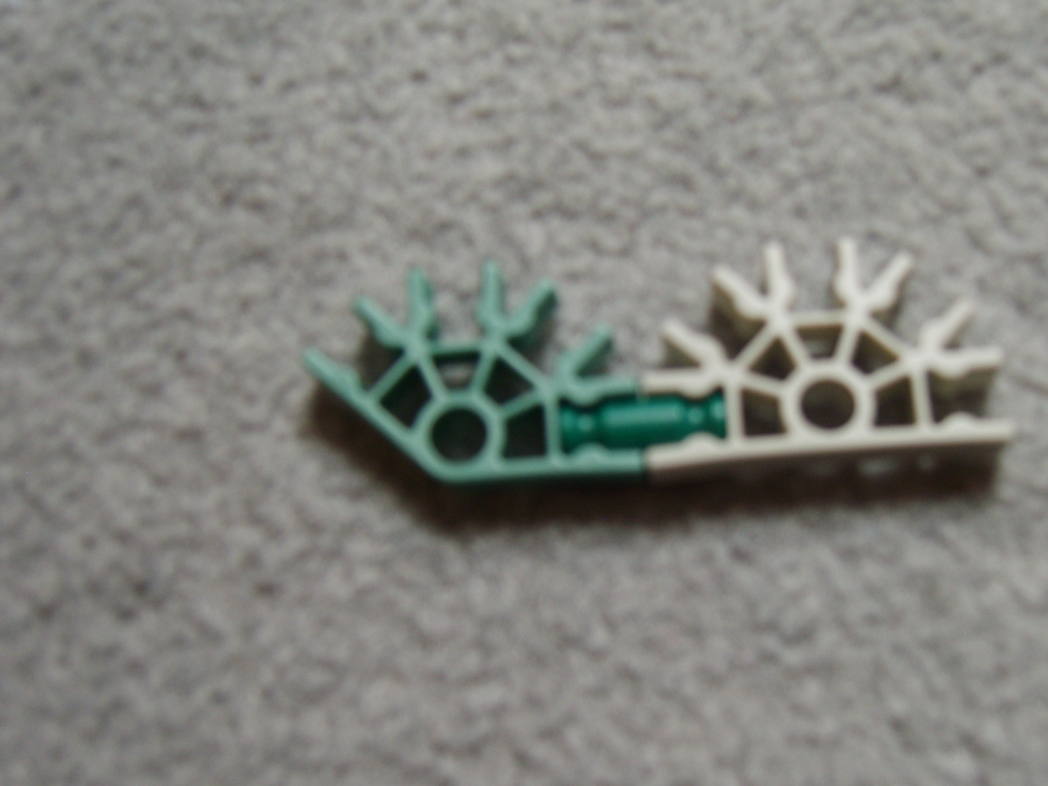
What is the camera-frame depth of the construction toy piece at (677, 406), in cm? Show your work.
Opposite edges: (338, 398), (998, 351)
Physical size across the view ≈ 7.0 cm
Size in pixels = √((998 − 338)² + (398 − 351)²) = 662 px
Focal length ≈ 1370 px
Distance from the camera = focal length × physical size / size in pixels = 1370 × 7.0 / 662 = 14.5 cm
